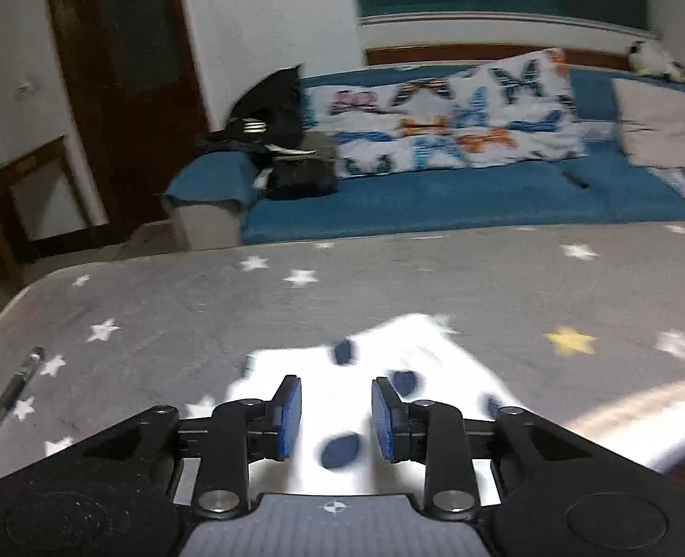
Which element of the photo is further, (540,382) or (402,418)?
(540,382)

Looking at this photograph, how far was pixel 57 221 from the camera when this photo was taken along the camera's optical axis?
84.46 inches

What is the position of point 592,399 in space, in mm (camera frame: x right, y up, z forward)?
(124, -59, 165)

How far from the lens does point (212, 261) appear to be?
0.340 metres

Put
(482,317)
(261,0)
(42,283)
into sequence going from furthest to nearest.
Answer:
(261,0)
(42,283)
(482,317)

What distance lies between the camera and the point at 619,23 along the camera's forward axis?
1.803 metres

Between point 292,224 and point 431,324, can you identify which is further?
point 292,224

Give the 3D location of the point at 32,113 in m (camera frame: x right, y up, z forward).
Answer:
(-1.864, 1.016, 1.744)

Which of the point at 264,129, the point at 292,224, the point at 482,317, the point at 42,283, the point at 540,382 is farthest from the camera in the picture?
the point at 264,129

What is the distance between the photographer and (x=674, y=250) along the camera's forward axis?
0.834 feet

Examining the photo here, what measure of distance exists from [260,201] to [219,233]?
0.186 m

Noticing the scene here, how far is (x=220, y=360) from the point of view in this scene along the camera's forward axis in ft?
0.755

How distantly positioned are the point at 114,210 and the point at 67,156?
470 millimetres

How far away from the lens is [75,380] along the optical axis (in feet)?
0.745

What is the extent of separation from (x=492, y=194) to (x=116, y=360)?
3.765ft

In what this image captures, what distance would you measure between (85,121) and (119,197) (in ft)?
1.681

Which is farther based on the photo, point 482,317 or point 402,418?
point 482,317

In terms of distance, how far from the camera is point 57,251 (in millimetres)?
2276

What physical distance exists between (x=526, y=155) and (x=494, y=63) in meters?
0.411

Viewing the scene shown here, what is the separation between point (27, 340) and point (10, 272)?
1.770 metres

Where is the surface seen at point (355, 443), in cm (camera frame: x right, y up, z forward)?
(0.6, -7.4, 17.1)

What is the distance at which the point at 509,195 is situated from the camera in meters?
1.150

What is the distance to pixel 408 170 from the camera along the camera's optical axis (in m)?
1.384
